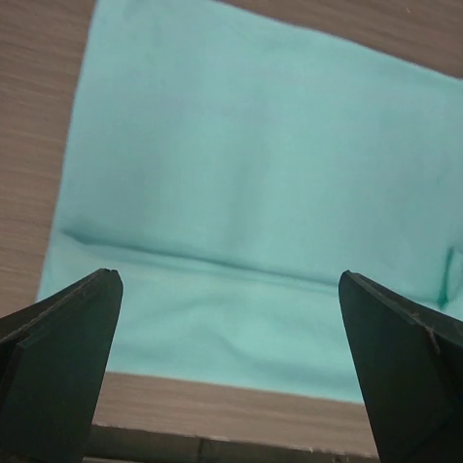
[INFO] the green fabric at (255, 156) lateral offset: 2.0 centimeters right
